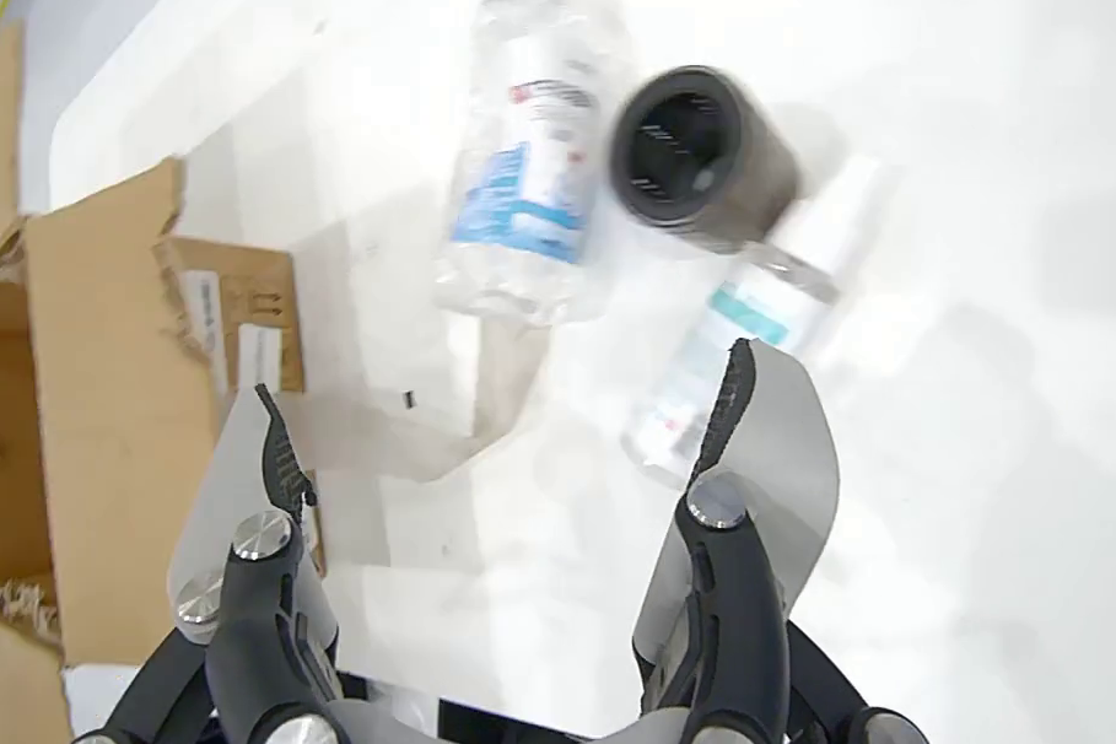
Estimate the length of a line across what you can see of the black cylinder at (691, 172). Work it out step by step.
Real span ≈ 5.0 cm
Edge pixels: (643, 221), (757, 108)
Span in the image = √((757 - 643)² + (221 - 108)²) = 161 px
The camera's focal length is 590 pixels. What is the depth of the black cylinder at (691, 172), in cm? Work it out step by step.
Distance from the camera = focal length × real span / span in the image = 590 × 5.0 / 161 = 18.3 cm
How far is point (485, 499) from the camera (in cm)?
33.1
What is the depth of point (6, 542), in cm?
49.4
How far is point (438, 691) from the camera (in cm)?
35.2
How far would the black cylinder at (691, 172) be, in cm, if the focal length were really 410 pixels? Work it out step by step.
Distance from the camera = focal length × real span / span in the image = 410 × 5.0 / 161 = 12.7 cm
